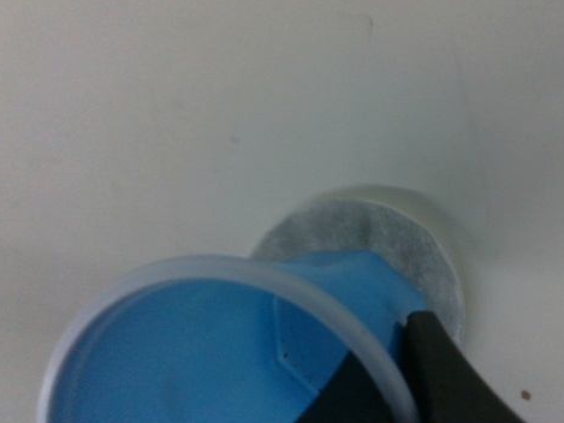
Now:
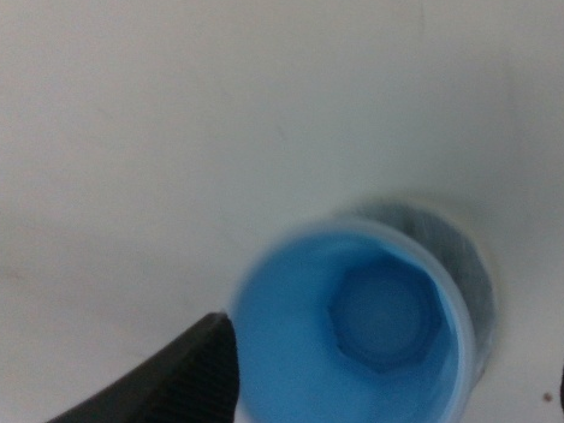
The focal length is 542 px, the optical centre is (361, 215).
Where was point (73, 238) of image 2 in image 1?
[35, 260]
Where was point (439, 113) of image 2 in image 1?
[389, 104]
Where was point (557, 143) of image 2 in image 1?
[512, 126]
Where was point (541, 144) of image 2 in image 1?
[496, 128]
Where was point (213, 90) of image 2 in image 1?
[160, 99]
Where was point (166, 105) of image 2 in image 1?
[115, 118]
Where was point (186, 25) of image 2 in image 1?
[129, 35]
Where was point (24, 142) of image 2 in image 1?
out of view
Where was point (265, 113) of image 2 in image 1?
[213, 118]
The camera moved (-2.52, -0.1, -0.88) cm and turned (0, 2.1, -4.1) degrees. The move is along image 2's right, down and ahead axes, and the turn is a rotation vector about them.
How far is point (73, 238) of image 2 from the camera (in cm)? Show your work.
Same point in image 1: (35, 260)
Lens distortion: small
With the camera's turn undone = (35, 260) rotated by (0, -2.1, 4.1) degrees = (5, 236)
Parallax in x = 5 − 73 = -68 px
Pixels from centre = 5 − 361 = -356 px
Depth = (focal length × move right − pixels from centre × move ahead) / parallax = (542 × (-2.52) − (-356) × (-0.88)) / (-68) = (-1365.84 − 313.28) / (-68) = -1679.12 / (-68) = 24.7 cm
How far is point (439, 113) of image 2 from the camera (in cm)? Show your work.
Same point in image 1: (389, 104)
Lens distortion: small
With the camera's turn undone = (389, 104) rotated by (0, -2.1, 4.1) degrees = (377, 106)
Parallax in x = 377 − 439 = -62 px
Pixels from centre = 377 − 361 = 16 px
Depth = (focal length × move right − pixels from centre × move ahead) / parallax = (542 × (-2.52) − 16 × (-0.88)) / (-62) = (-1365.84 − (-14.08)) / (-62) = -1351.76 / (-62) = 21.8 cm
